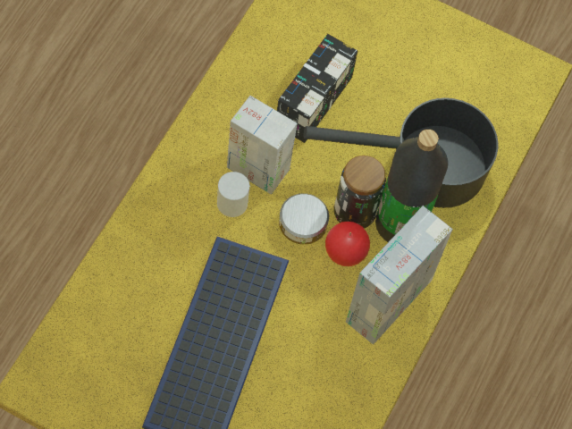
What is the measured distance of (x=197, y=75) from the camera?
3666 mm

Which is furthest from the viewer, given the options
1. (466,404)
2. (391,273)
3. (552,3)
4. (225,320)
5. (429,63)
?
(552,3)

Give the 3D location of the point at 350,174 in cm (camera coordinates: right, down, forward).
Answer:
(10.7, -6.6, 249.5)

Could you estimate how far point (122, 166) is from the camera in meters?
3.545

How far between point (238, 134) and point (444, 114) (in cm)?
39.5

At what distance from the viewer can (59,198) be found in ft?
11.474

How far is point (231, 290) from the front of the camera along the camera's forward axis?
2.532 metres

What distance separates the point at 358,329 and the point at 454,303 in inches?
38.23

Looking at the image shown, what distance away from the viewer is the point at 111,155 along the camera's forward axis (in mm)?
3556

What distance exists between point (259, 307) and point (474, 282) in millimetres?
1071

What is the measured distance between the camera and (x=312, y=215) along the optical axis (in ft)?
8.471

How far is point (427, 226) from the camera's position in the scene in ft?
7.860

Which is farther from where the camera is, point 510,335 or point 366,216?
point 510,335

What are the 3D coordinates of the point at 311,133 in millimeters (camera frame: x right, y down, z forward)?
(43, -137, 2551)

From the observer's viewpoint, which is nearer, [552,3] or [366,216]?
[366,216]

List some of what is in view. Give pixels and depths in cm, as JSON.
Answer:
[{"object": "box", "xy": [398, 274], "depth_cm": 235.6}, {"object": "can", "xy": [303, 218], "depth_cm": 257.9}]

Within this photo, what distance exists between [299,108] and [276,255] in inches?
10.07

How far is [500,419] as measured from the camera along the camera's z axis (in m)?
3.342
